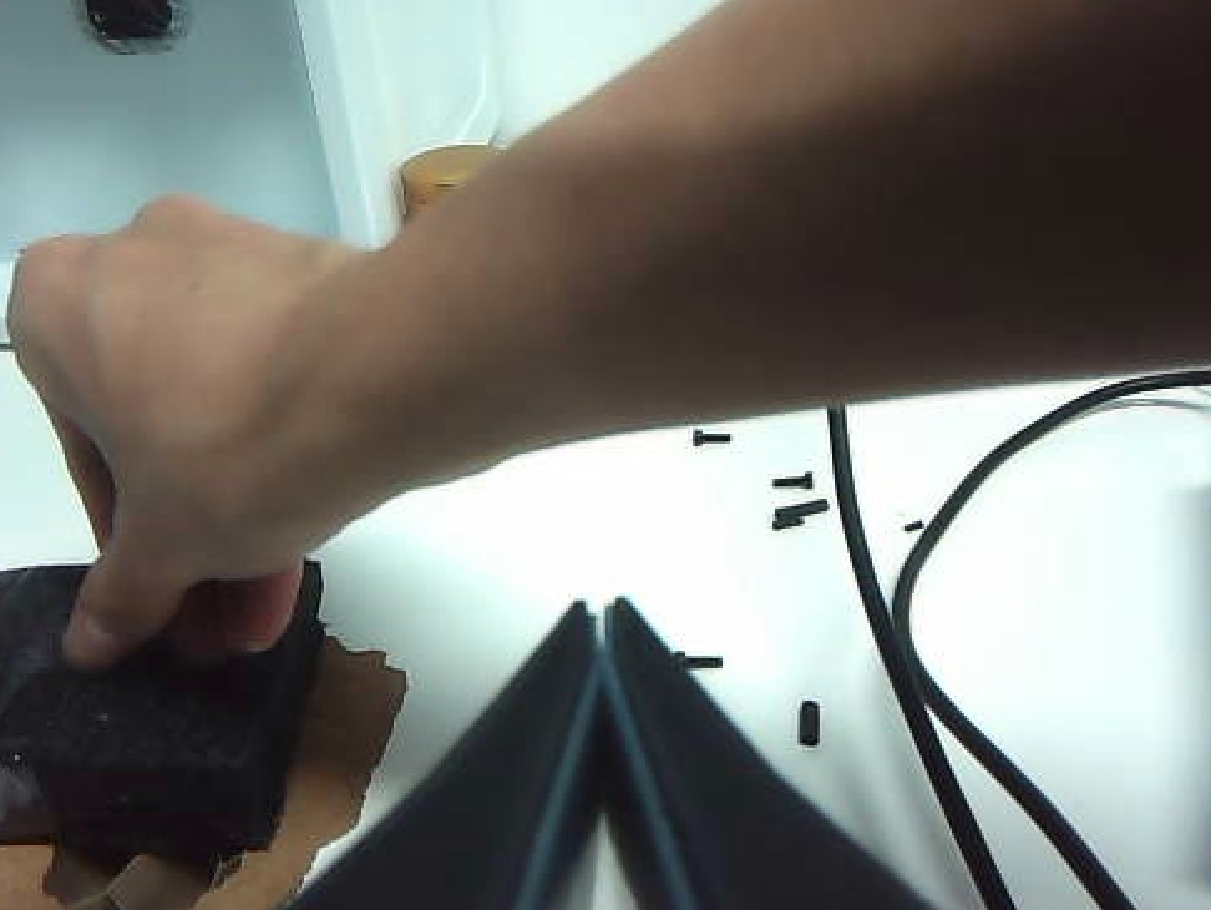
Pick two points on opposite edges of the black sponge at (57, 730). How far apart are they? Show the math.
Physical size ~ 7.0 cm
Opposite edges: (57, 567), (57, 836)
Apparent size = 836 - 567 = 269 px
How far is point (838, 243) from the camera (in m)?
0.131
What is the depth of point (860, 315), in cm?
13.6
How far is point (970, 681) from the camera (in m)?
0.296
